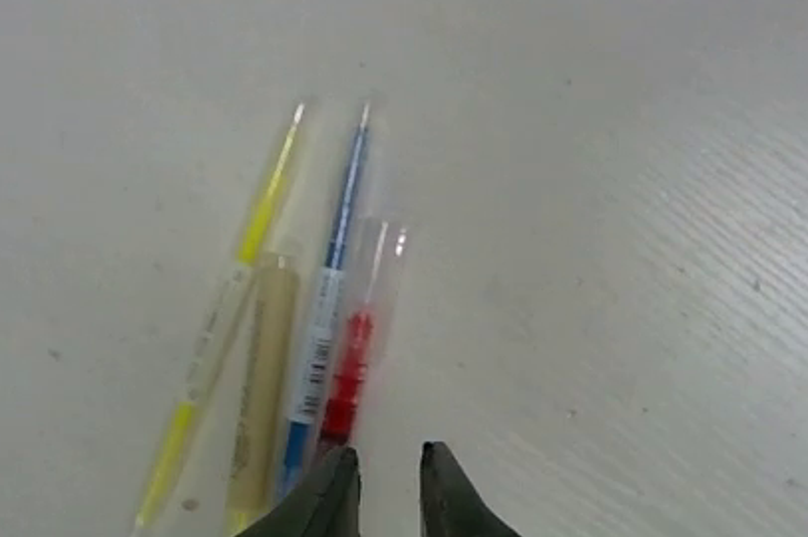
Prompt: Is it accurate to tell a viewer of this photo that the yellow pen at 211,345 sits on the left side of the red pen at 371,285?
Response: yes

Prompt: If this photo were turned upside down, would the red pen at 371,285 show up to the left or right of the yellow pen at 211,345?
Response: left

